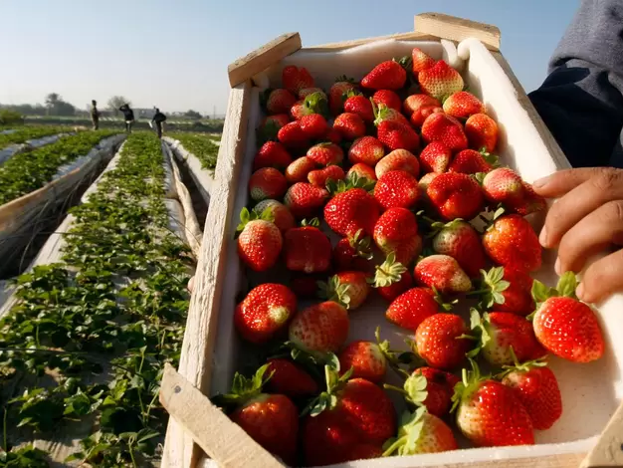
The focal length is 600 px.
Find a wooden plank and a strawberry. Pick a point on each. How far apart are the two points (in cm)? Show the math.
Wooden plank: at (457, 29), depth: about 50.9 cm
Strawberry: at (264, 414), depth: about 26.2 cm
Offset in the image plane: about 28.9 cm
Depth offset = 50.9 - 26.2 = 24.7 cm
Straight-line distance = sqrt(offset in the image plane^2 + depth offset^2) = sqrt(28.9^2 + 24.7^2) = 38.0 cm
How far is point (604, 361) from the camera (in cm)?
29.3
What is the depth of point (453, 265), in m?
0.33
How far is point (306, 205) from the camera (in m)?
0.40
